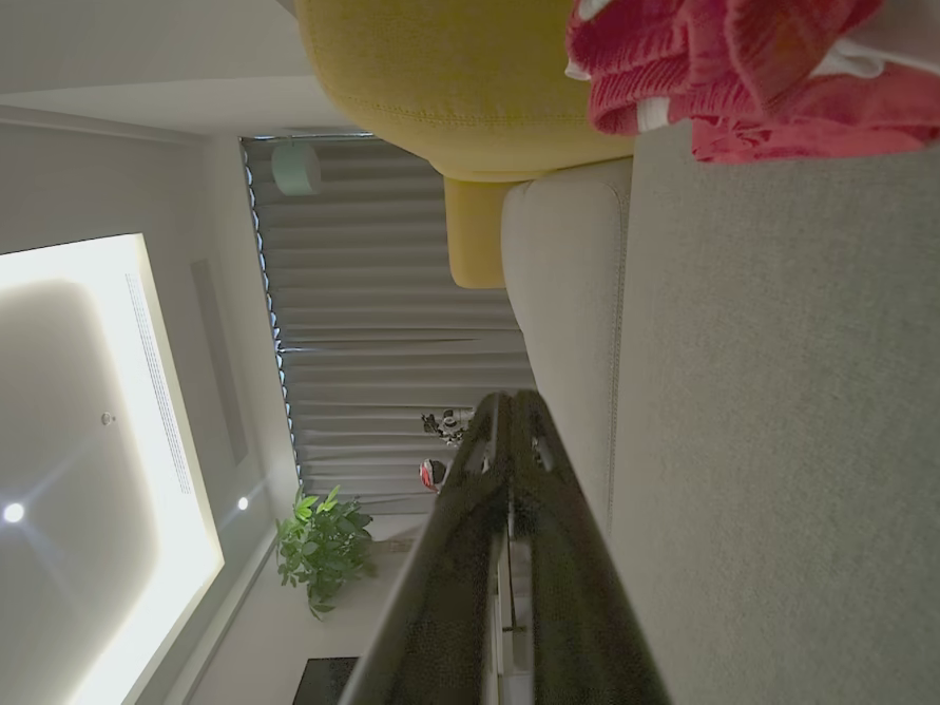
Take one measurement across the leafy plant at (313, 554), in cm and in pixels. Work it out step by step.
Actual span ~ 69.9 cm
Edges: (285, 583), (360, 508)
Span in pixels = sqrt((360 - 285)**2 + (583 - 508)**2) = 106 px
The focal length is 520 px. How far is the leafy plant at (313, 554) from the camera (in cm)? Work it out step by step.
Depth = focal length * actual span / span in pixels = 520 * 69.9 / 106 = 342.9 cm
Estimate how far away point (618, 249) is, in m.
0.61
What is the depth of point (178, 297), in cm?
327.2
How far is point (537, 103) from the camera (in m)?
0.50
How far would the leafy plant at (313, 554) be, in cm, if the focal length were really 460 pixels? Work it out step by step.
Depth = focal length * actual span / span in pixels = 460 * 69.9 / 106 = 303.3 cm
